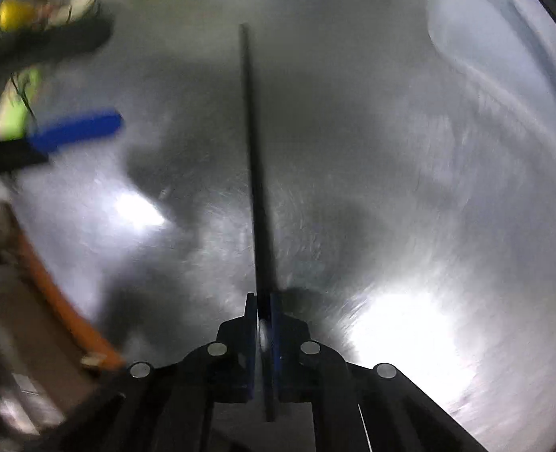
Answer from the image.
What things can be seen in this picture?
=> There is a thin dark stick on a grey surface, black gripper fingers with round bolts, a blurry blue-tipped object, an orange-brown edge on the left and a pale object in the top right corner.
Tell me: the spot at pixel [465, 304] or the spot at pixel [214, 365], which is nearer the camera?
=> The spot at pixel [214, 365]
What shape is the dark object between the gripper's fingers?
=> Long, thin and straight
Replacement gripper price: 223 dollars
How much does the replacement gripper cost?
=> The replacement gripper costs 223 dollars.
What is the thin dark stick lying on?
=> The thin dark stick is lying on a shiny grey surface.
